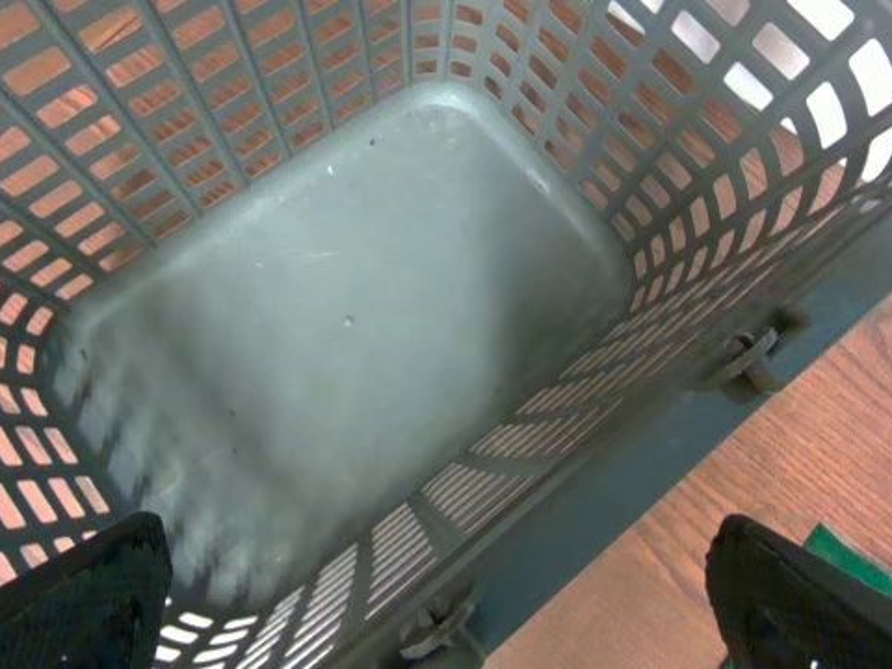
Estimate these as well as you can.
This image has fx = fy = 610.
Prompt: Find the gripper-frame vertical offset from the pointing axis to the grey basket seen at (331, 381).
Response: 12.7cm down.

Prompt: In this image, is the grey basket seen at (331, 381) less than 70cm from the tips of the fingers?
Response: Yes.

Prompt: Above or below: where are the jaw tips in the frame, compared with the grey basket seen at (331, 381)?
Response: Below.

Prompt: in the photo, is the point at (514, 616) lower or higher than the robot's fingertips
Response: Lower.

